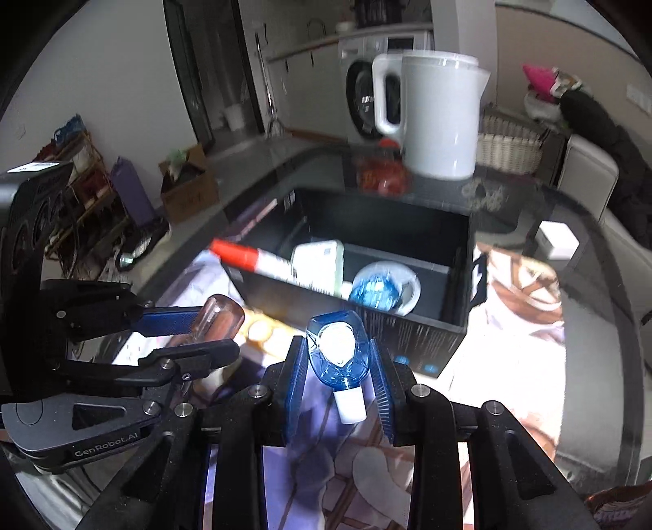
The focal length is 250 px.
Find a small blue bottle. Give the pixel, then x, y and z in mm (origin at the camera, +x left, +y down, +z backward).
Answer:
(337,353), at (0, 33, -114)

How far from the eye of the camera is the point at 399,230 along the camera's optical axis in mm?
225

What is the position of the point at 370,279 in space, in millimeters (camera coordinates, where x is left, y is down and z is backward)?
(-26, -3, -197)

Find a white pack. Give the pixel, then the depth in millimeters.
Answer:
(318, 265), 231 millimeters

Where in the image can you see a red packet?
(381, 173)

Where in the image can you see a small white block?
[556, 241]

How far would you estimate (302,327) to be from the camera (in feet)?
0.628

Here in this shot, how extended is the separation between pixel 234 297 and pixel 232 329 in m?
0.121

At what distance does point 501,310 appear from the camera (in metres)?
0.198

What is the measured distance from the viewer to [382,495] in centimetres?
11.8

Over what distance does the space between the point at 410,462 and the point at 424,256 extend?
0.597ft

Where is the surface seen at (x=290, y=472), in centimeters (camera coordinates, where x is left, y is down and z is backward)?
(3.2, 13.1, -13.5)

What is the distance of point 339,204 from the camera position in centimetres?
23.4

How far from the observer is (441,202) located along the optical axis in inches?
12.92

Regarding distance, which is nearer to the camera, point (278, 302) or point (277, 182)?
point (278, 302)

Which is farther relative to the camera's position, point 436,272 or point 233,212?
point 233,212

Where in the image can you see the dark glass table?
(591, 310)

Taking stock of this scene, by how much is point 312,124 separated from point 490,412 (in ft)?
7.329

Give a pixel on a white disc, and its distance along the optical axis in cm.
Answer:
(388,268), 22.2 cm

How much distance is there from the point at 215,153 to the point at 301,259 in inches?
98.24

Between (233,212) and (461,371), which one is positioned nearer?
(461,371)

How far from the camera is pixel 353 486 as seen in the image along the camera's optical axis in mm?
125

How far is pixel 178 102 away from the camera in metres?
1.050
